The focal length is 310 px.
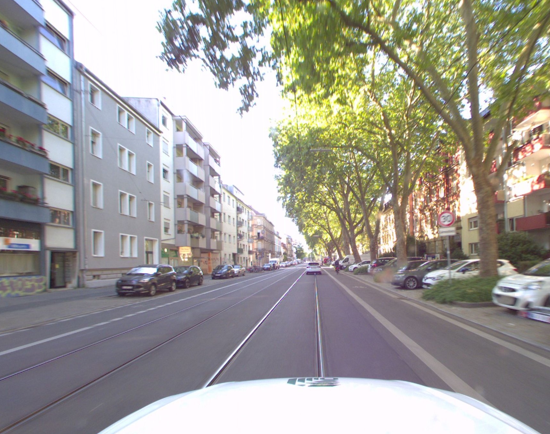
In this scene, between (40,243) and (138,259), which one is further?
(138,259)

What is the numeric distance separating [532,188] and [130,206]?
31588 millimetres

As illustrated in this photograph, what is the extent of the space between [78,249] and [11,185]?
4.73m

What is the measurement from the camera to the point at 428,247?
142 ft

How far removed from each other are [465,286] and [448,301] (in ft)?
2.98

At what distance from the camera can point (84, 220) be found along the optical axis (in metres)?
21.9

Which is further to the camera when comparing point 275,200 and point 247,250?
point 247,250

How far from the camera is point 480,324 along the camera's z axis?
6676 millimetres

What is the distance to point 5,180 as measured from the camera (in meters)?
19.4

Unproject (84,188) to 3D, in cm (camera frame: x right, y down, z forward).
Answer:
(-1223, -163, 2228)

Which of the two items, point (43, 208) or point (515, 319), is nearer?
point (515, 319)

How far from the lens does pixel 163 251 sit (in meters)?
32.5

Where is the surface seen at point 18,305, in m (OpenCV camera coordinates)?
(-9.95, 3.54, 13.06)

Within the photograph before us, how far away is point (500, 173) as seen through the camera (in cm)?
1057

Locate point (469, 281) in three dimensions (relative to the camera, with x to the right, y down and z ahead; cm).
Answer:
(687, 221, 1012)

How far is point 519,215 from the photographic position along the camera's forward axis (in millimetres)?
24071

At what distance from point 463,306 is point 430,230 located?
37762mm

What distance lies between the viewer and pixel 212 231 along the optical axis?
4818 cm

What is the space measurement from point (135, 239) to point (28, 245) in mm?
9708

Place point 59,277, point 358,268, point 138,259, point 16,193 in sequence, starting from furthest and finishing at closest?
point 358,268 > point 138,259 > point 59,277 > point 16,193

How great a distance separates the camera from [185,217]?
116 ft

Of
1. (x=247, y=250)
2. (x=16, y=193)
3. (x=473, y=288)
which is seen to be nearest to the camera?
(x=473, y=288)

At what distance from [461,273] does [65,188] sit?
22785 millimetres
